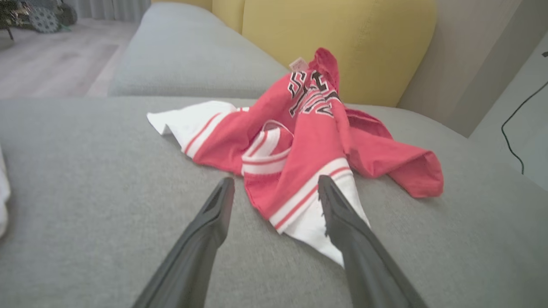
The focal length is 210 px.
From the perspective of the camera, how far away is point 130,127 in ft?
0.878

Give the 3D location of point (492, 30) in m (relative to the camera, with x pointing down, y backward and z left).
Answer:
(-0.332, -0.543, -0.585)

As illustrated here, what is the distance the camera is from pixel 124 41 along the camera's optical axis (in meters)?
1.963

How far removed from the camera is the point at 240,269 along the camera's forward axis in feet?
0.511

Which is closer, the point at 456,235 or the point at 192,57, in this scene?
the point at 456,235

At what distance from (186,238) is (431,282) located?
0.733 feet

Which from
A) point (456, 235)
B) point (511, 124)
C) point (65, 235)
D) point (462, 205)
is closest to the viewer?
point (65, 235)

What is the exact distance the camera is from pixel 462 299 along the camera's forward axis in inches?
7.02

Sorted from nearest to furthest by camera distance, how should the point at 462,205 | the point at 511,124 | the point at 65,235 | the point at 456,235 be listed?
the point at 65,235, the point at 456,235, the point at 462,205, the point at 511,124

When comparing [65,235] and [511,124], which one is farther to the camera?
[511,124]

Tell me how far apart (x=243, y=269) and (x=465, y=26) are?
2.831ft

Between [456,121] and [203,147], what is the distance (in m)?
0.831

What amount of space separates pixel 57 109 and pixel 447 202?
1.779 ft

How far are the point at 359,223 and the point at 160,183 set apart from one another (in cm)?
18.9

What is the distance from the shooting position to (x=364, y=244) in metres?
0.067

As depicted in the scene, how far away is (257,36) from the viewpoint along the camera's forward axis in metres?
1.203

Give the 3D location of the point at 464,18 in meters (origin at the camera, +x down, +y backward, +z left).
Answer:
(-0.396, -0.603, -0.555)

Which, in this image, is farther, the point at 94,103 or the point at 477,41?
the point at 477,41

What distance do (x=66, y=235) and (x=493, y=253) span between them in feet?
1.370

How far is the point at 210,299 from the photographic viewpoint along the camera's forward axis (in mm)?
132

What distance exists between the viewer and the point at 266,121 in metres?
0.270

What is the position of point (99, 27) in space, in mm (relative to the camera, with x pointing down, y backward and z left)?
(-1367, -2256, 1884)

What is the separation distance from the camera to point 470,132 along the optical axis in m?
0.794
